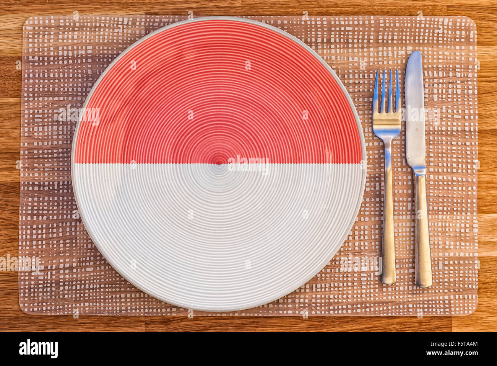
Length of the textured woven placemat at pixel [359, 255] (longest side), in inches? 17.5 in end to end.
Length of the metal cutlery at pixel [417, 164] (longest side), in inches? 8.8 in end to end.
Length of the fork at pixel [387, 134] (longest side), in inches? 8.0 in end to end.
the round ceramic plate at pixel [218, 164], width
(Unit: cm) About 27.7 cm, judging by the image.
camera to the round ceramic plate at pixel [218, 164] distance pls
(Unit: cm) It's roughly 40.6 cm from the lens.
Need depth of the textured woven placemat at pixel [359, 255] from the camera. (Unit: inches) Roughly 16.1 in.
